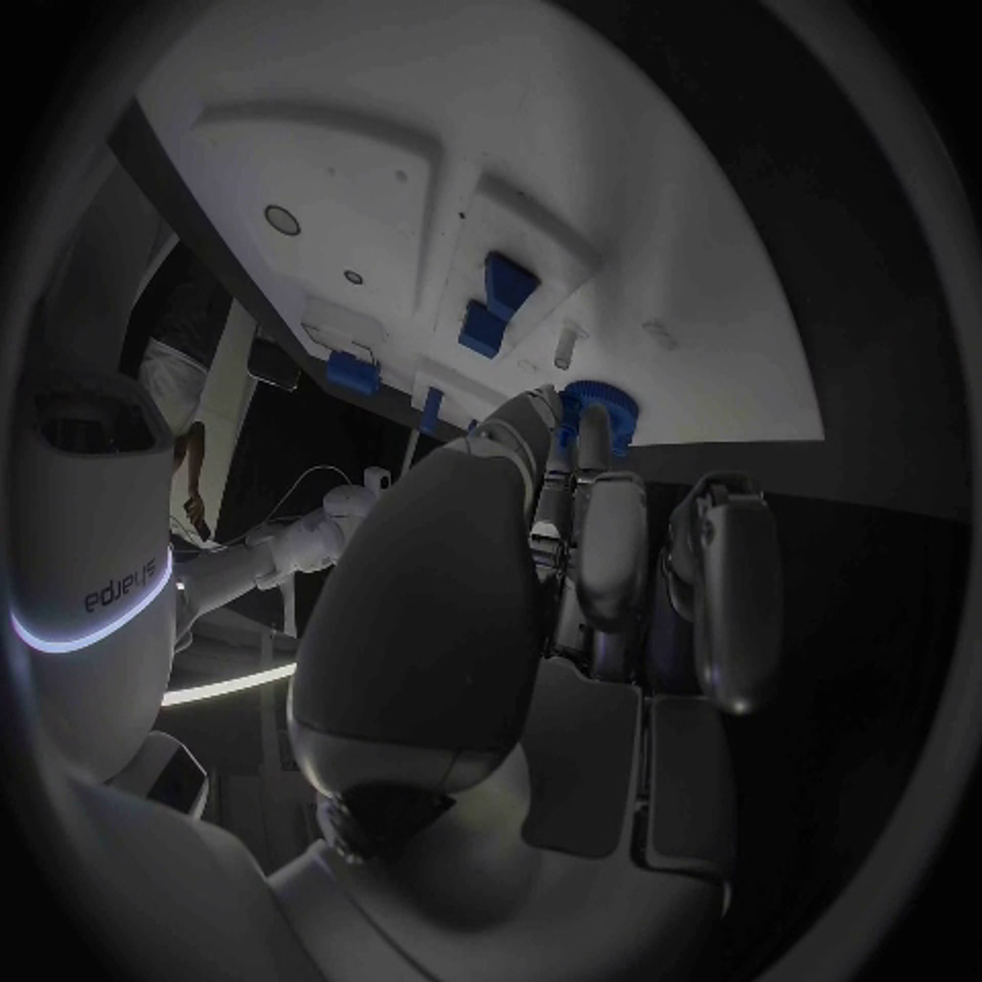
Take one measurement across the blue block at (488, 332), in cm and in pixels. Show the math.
Actual size: about 2.1 cm
Edges: (465, 321), (502, 339)
Apparent size = sqrt((502 - 465)^2 + (339 - 321)^2) = 41 px
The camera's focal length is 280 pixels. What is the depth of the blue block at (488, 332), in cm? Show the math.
Distance = focal length * actual size / apparent size = 280 * 2.1 / 41 = 14.3 cm
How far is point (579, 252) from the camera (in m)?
0.089
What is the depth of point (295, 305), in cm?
20.0
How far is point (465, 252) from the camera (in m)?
0.102
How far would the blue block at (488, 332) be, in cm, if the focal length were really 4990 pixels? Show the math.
Distance = focal length * actual size / apparent size = 4990 * 2.1 / 41 = 255.6 cm
